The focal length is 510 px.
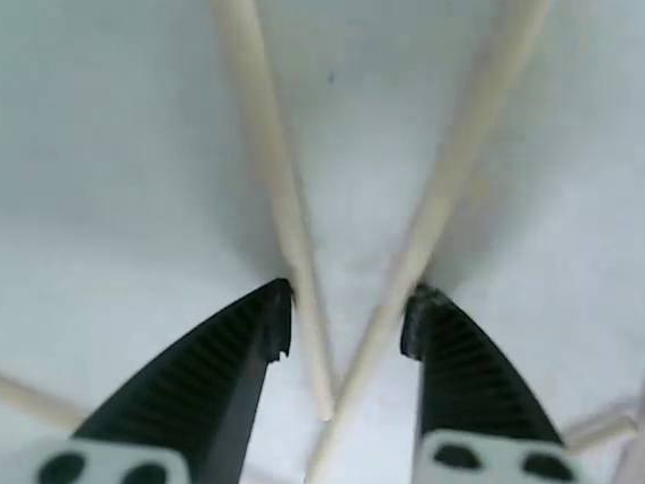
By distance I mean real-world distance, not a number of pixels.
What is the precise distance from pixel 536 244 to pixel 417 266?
0.093 ft

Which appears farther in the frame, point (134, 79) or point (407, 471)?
point (407, 471)

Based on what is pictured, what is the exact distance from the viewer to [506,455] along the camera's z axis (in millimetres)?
78

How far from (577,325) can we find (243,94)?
0.103 metres

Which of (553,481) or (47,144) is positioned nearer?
(553,481)

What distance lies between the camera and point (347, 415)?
168 millimetres

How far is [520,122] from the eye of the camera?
0.110m

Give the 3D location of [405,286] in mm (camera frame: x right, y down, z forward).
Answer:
(22, 12, 137)

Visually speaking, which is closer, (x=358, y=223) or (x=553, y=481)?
(x=553, y=481)

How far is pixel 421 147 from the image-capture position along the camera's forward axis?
0.116 meters

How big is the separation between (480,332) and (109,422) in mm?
74

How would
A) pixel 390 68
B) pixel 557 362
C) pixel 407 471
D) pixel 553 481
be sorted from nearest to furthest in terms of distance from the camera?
pixel 553 481 → pixel 390 68 → pixel 557 362 → pixel 407 471

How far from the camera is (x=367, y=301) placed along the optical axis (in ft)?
0.470

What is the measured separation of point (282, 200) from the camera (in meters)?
0.129

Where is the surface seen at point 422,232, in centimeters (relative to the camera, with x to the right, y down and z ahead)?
(2.5, -0.2, 12.8)

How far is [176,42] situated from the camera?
11.0 cm

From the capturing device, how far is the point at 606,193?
116 millimetres

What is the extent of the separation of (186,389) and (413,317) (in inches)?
2.18

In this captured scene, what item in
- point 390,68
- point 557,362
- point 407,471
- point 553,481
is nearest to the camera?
point 553,481

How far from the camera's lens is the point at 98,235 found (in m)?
0.142

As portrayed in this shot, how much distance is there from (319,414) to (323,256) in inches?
2.39

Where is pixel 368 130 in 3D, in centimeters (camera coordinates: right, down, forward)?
(1.0, -2.5, 11.6)

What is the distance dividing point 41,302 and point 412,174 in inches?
4.76
